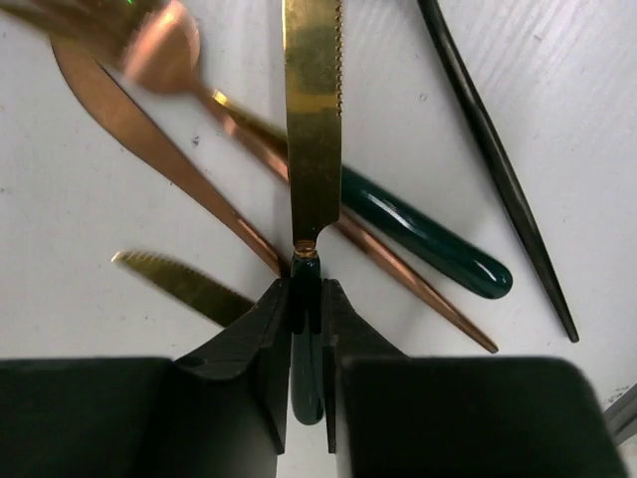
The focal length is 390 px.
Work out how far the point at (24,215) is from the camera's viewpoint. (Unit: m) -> The camera is 0.141 m from the point at (24,215).
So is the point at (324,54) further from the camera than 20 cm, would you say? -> no
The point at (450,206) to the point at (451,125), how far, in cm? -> Close to 2.8 cm.
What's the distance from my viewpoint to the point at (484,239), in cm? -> Roughly 14.2 cm.
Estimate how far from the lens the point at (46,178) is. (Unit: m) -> Roughly 0.133 m from the viewpoint.
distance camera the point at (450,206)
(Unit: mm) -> It's roughly 136 mm from the lens.
